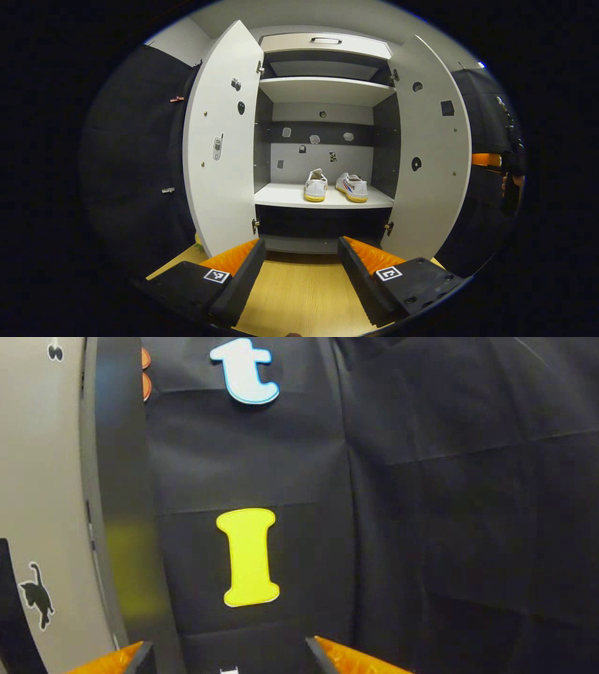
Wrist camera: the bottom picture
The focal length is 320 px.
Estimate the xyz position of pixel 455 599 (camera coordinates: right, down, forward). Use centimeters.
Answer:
(39.0, 24.6, 64.1)

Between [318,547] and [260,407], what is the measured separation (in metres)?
0.498

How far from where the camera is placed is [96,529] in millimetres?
276

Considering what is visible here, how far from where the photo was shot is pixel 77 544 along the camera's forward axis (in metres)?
0.252

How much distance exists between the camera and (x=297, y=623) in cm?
87.4

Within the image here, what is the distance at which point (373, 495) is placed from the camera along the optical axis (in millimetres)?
902

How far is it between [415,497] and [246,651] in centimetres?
66.3

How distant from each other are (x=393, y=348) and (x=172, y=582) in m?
0.933

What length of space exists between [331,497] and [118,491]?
68.0 centimetres

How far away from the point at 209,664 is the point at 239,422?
0.783 m

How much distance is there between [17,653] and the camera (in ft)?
0.278

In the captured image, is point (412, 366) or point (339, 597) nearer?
point (412, 366)

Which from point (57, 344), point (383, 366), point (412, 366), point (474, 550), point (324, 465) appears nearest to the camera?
point (57, 344)

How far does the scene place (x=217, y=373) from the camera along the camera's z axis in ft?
2.656

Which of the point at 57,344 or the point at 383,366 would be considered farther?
the point at 383,366

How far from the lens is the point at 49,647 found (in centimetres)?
15.3

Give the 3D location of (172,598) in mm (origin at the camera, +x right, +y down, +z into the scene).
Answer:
(-309, 271, 690)

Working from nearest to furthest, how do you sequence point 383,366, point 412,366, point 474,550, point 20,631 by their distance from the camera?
point 20,631
point 474,550
point 412,366
point 383,366

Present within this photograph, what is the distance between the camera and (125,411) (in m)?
0.430

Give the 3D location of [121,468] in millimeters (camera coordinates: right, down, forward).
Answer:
(-251, -61, 381)

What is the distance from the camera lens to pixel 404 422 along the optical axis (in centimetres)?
76.3

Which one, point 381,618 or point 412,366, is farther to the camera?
point 381,618

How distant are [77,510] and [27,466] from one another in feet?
0.339
